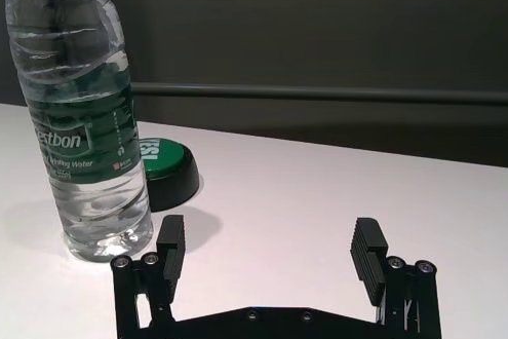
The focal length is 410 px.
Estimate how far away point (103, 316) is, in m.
0.240
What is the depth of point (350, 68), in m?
0.832
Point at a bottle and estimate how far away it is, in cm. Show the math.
Pixel: (81, 102)
Endpoints: (26, 101), (131, 81)
Span in the image = sqrt((131 - 26)^2 + (101 - 81)^2) = 107 px
True span: about 5.9 cm
Distance from the camera = focal length * true span / span in the image = 410 * 5.9 / 107 = 22.6 cm
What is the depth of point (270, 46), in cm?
83.0
